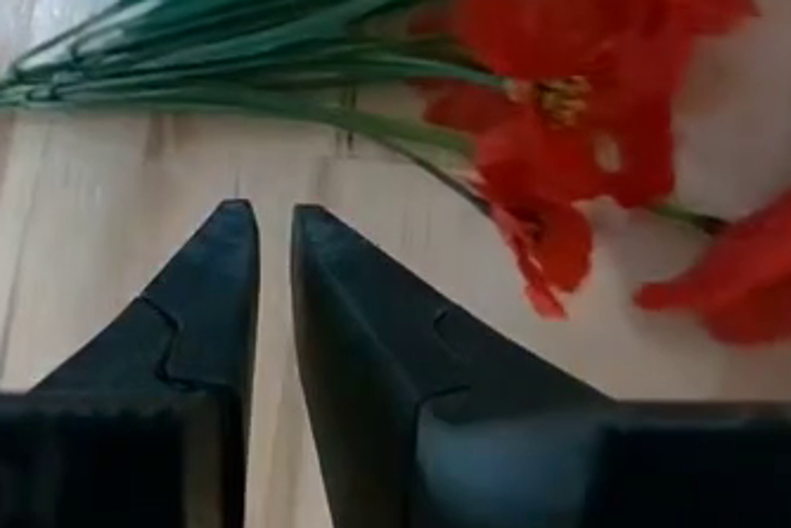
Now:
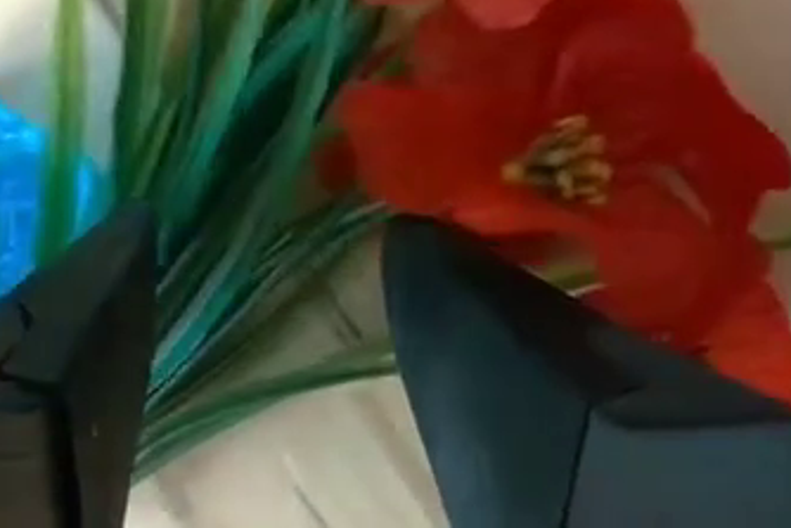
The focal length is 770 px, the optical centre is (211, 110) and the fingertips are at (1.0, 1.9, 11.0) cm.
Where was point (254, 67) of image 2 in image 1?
out of view
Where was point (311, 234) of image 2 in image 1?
[372, 53]
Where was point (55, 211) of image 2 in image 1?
out of view
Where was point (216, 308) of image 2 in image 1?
[258, 47]
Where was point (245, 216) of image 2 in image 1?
[333, 7]
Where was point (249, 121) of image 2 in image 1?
out of view
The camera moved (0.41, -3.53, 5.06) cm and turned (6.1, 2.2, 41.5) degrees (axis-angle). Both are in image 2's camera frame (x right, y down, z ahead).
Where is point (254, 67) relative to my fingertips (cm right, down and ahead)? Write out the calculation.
Match in image 1: out of view, so can't triangulate
Estimated depth ~ 11.6 cm
Right of the camera = (x - centre x) * depth / focal length = (254 - 211) * 11.6 / 770 = 0.6 cm
Down from the camera = (y - centre y) * depth / focal length = (67 - 110) * 11.6 / 770 = -0.6 cm
Offset = (right, down, depth) - fingertips = (0.6, -0.6, 11.6) - (1.0, 1.9, 11.0) = (-0.4, -2.5, 0.6) cm
Would the fingertips close on that exact spot? no
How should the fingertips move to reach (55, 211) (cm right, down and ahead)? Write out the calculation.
Match in image 1: out of view, so can't triangulate
Estimated depth ~ 12.2 cm
Right of the camera = (x - centre x) * depth / focal length = (55 - 211) * 12.2 / 770 = -2.5 cm
Down from the camera = (y - centre y) * depth / focal length = (211 - 110) * 12.2 / 770 = 1.6 cm
Offset = (right, down, depth) - fingertips = (-2.5, 1.6, 12.2) - (1.0, 1.9, 11.0) = (-3.5, -0.3, 1.2) cm
Would the fingertips close on that exact spot? maybe
